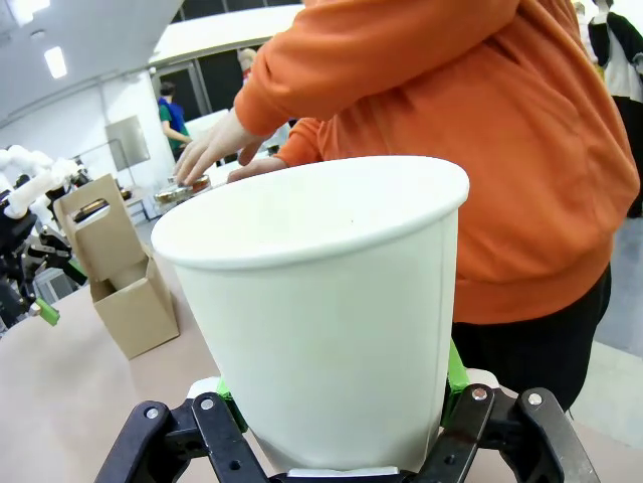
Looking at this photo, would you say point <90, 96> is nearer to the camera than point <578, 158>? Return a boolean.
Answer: False
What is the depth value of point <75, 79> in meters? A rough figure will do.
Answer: 4.3 m.
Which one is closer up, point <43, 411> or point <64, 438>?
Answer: Point <64, 438>.
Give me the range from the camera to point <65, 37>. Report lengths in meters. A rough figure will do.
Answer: 2.7 m.
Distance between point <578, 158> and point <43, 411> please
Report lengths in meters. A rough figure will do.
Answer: 0.6 m.
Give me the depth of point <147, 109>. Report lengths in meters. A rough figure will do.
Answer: 5.5 m.
